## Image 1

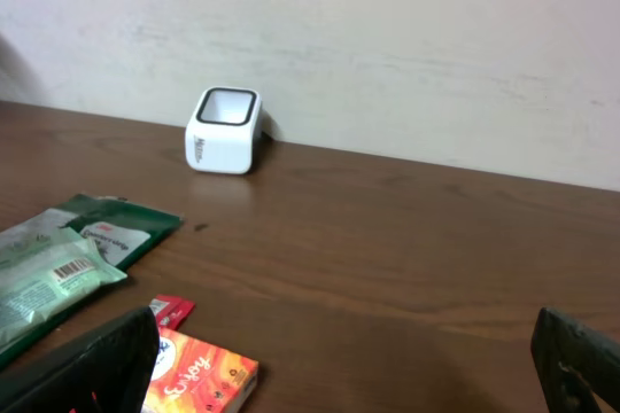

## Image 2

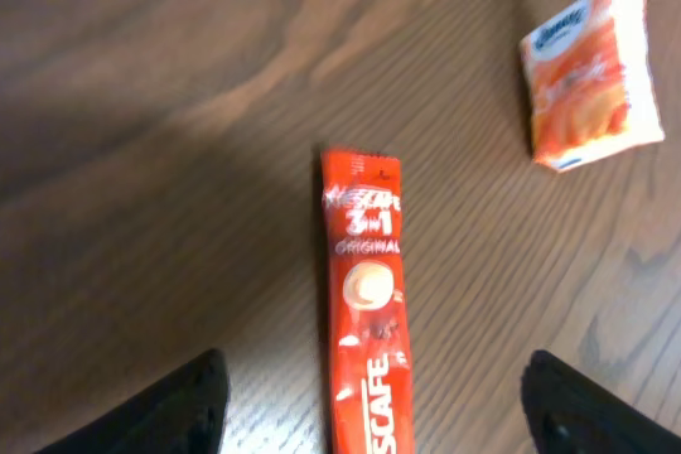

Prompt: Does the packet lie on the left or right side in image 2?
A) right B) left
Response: A

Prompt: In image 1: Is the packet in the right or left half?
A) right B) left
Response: B

